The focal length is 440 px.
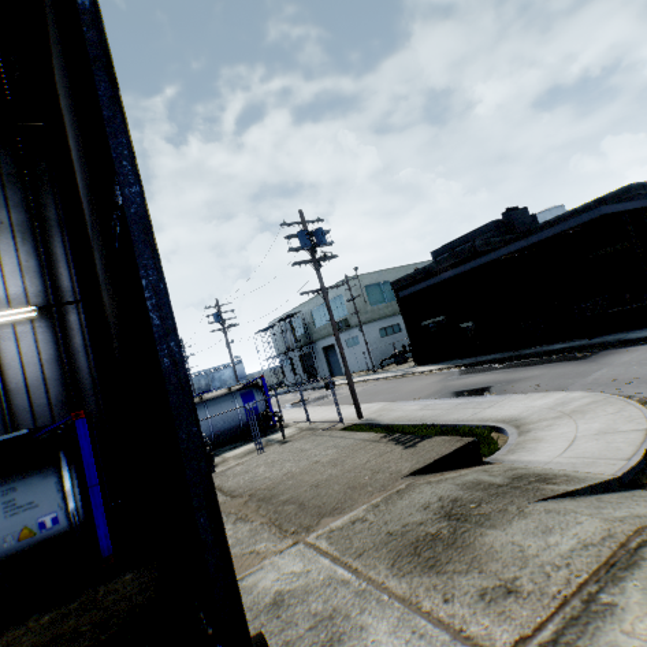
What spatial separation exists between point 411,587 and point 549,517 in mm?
1940

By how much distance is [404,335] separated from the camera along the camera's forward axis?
47.4 m

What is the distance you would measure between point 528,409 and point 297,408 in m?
21.4

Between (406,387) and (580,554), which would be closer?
(580,554)

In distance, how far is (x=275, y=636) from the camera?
16.7 ft

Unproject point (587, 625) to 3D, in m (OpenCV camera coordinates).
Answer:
(2.18, 2.45, 3.74)

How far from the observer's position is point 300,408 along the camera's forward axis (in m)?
31.7

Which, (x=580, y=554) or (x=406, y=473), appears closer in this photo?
(x=580, y=554)

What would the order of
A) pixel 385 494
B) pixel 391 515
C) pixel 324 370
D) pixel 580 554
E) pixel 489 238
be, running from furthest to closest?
pixel 324 370
pixel 489 238
pixel 385 494
pixel 391 515
pixel 580 554

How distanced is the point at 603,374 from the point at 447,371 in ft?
44.9

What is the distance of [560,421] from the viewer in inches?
418

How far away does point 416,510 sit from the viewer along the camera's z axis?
7.05 meters

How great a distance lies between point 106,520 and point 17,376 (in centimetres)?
516

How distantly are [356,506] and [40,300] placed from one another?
10012 mm

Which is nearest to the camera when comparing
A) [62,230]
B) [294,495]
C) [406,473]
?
[406,473]

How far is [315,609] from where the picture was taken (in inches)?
210

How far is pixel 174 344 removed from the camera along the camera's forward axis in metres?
4.28

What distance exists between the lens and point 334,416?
22859 millimetres

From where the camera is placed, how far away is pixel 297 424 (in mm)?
24072

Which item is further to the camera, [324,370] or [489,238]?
[324,370]

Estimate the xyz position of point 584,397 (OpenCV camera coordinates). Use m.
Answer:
(7.25, 2.00, 11.98)

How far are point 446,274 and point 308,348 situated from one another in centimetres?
3230

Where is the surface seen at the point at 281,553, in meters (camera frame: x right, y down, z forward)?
(-0.62, 3.48, 7.18)
